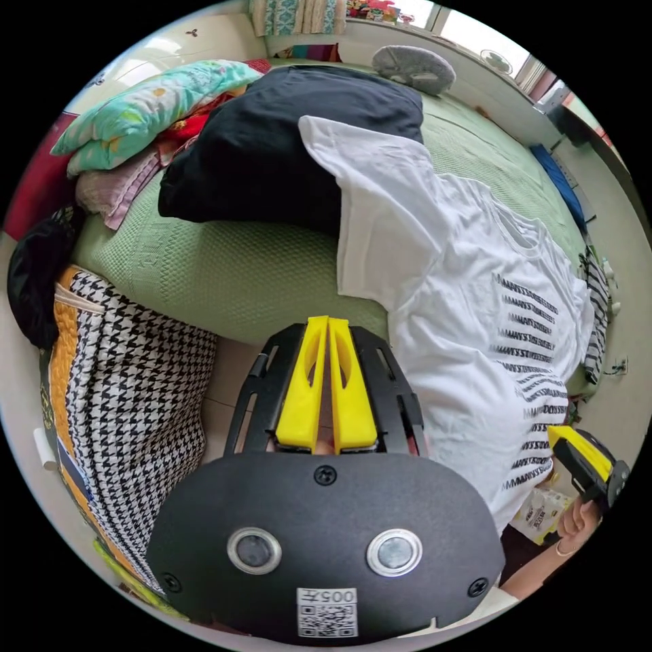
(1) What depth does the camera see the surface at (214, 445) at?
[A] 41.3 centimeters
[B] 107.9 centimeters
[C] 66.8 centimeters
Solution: C
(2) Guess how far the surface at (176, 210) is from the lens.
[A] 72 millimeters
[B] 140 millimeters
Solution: B
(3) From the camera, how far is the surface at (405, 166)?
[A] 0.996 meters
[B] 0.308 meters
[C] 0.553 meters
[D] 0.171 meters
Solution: D
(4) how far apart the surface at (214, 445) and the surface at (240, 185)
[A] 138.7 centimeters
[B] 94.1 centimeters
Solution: B
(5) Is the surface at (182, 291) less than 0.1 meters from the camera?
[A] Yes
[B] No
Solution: B
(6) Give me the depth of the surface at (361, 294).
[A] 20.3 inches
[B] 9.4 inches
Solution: B
